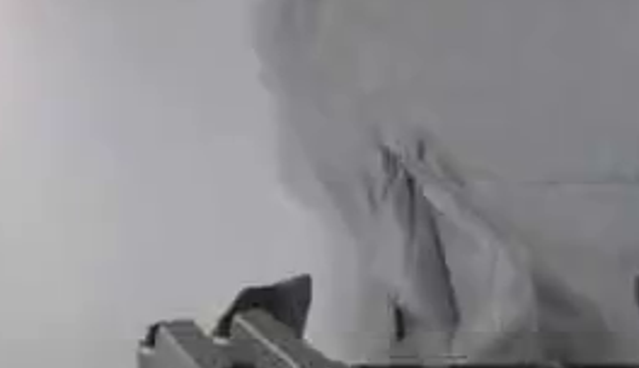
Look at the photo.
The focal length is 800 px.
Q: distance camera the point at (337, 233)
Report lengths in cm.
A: It's roughly 30.7 centimetres from the lens.
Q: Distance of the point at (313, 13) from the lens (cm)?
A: 46.4 centimetres from the camera.
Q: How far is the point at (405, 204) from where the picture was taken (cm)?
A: The depth is 30.2 centimetres.
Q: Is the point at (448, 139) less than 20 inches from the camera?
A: yes
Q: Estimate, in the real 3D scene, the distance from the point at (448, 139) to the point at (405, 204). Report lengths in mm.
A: About 58 millimetres apart.
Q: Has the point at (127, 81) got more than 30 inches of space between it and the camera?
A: no
